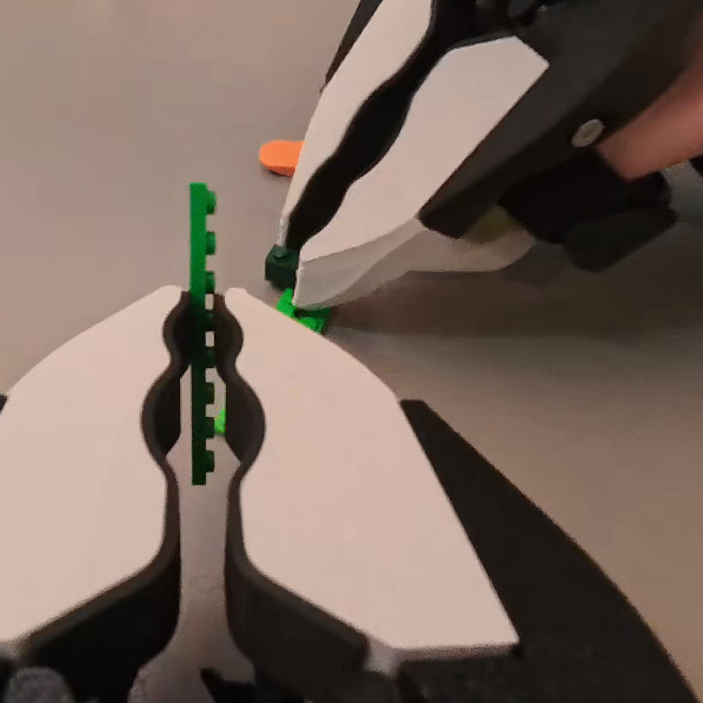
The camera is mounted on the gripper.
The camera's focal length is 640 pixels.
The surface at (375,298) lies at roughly 8.5 inches from the camera.
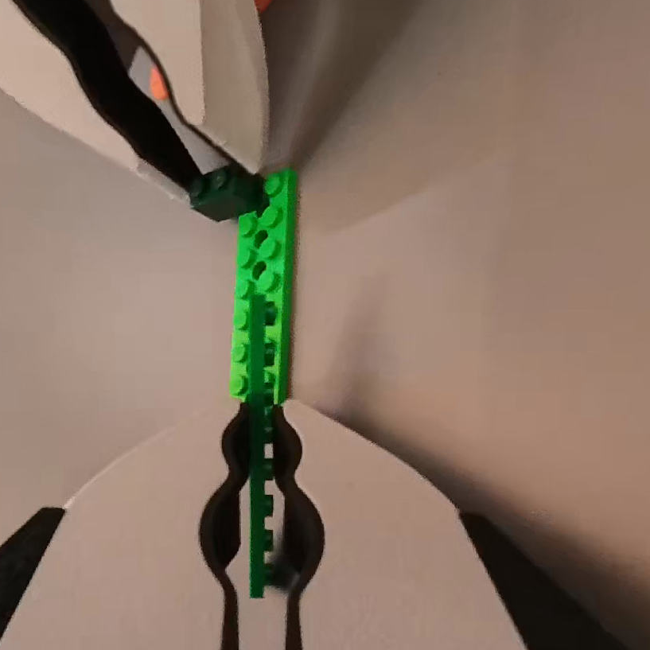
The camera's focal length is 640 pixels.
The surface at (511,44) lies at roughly 5.5 inches from the camera.
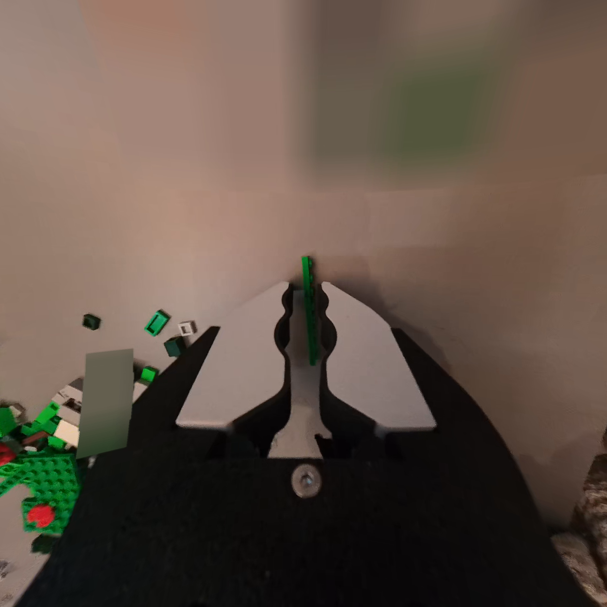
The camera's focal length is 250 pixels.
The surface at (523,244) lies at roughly 5.3 inches from the camera.
